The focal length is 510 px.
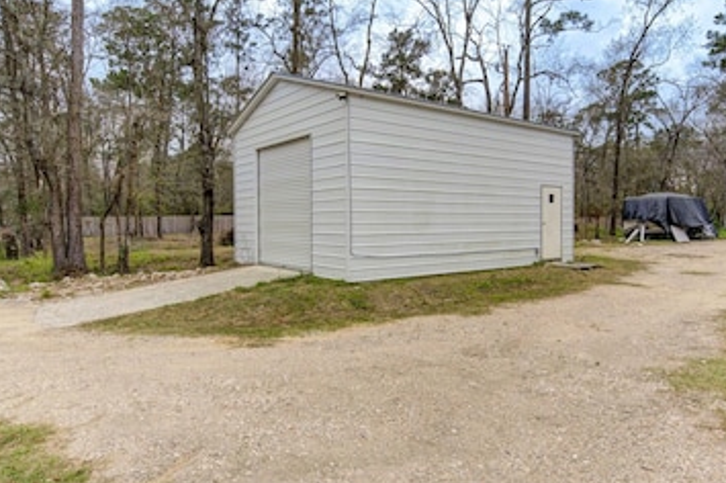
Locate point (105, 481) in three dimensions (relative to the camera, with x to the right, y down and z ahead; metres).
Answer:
(-1.31, 1.24, 2.88)

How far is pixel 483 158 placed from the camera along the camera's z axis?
10478 millimetres

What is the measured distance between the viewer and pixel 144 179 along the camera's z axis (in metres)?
16.3

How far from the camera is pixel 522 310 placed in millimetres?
7523

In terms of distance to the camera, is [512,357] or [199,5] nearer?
[512,357]

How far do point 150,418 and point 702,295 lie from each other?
879 cm

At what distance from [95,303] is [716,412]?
341 inches

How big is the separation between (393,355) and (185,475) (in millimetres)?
2659

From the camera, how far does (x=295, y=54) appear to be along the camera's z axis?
710 inches

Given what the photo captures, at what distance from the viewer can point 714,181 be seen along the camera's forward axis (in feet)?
108

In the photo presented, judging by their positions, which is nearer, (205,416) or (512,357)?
(205,416)

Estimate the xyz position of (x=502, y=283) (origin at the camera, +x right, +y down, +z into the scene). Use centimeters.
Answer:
(270, 78, 948)

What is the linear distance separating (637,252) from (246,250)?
42.9 feet

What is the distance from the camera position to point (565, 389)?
159 inches

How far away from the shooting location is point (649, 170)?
29.8 metres

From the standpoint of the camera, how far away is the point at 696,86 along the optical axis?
90.6 feet

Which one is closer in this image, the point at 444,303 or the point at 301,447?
the point at 301,447

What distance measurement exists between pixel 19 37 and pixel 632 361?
51.2 feet

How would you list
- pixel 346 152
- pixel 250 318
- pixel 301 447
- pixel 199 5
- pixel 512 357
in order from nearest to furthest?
pixel 301 447 → pixel 512 357 → pixel 250 318 → pixel 346 152 → pixel 199 5

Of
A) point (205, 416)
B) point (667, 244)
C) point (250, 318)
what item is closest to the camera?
point (205, 416)

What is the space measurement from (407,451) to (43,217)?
60.8 feet

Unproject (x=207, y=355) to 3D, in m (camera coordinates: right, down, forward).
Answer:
(-1.55, 1.15, 5.52)

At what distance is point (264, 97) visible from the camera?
11.3 metres
